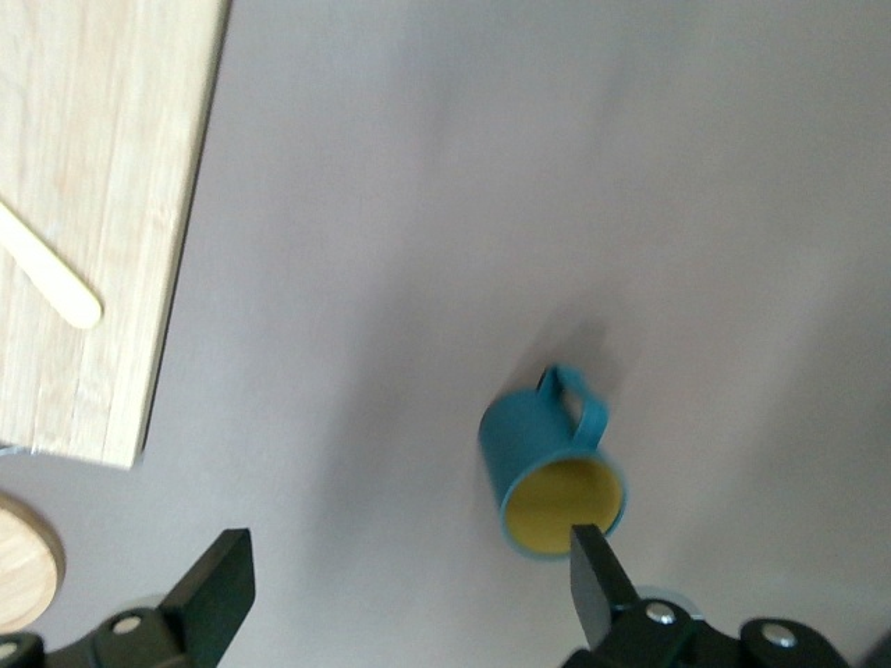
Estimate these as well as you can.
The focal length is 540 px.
What left/right and up/down correction puts the cup handle at (561, 382) dead ahead of the jaws? right: 9.0 centimetres; up: 0.5 centimetres
How far ahead of your fingertips is the wooden cutting board at (106, 80), counting only the way the gripper faces? 14.6 centimetres
What forward advance puts the fingertips level with the cup handle at (561, 382)? 20.5 centimetres
